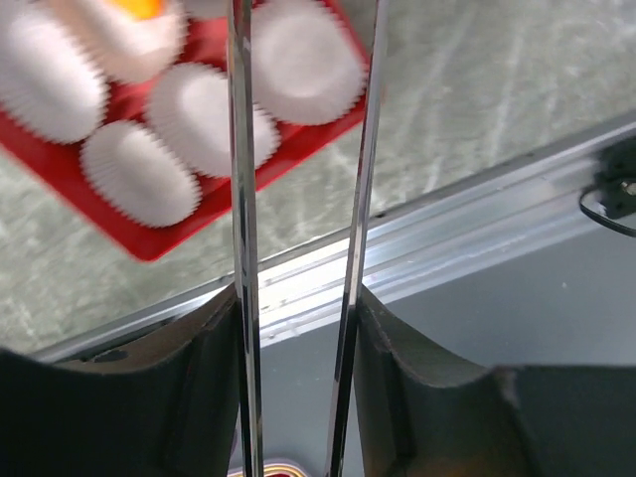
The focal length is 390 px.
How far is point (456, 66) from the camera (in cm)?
26.7
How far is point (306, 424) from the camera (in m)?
0.496
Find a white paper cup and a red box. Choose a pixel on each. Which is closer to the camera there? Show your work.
White paper cup: pixel (129, 166), depth ≈ 28.4 cm
Red box: pixel (54, 163), depth ≈ 24.9 cm
Comparison: 24.9 < 28.4
Answer: red box
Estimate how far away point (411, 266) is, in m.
0.362
